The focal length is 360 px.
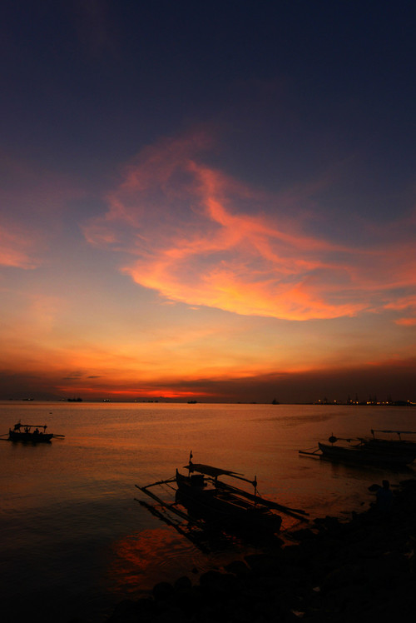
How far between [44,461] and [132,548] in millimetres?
33757

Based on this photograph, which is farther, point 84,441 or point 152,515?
point 84,441

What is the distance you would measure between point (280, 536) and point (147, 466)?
27349mm

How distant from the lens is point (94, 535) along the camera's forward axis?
828 inches

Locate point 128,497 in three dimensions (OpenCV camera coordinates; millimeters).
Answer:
(-6526, 15274, 29359)

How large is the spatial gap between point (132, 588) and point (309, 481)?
994 inches

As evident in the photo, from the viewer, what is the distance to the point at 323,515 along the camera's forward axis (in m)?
25.4

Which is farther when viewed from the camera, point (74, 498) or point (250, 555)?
point (74, 498)

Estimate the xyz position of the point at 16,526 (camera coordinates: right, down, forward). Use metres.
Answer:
(-12.12, 13.59, 22.59)

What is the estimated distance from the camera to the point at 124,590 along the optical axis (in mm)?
15039

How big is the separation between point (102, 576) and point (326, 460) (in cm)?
3811

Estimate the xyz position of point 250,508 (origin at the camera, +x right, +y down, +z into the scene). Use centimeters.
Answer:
(236, 1083, 1967)

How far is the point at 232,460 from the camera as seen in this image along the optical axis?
4825cm

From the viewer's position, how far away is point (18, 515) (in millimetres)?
24672

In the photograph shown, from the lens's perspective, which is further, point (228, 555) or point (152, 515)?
point (152, 515)

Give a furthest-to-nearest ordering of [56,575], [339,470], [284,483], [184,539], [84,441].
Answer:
[84,441], [339,470], [284,483], [184,539], [56,575]

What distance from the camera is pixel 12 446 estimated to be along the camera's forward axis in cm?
6103

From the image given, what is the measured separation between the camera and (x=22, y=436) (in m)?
62.0

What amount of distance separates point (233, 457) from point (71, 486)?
24154 mm

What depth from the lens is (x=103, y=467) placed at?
42.8m

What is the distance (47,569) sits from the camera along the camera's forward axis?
16953 mm

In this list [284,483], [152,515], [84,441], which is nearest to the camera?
[152,515]

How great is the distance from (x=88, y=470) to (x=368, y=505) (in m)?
29.6
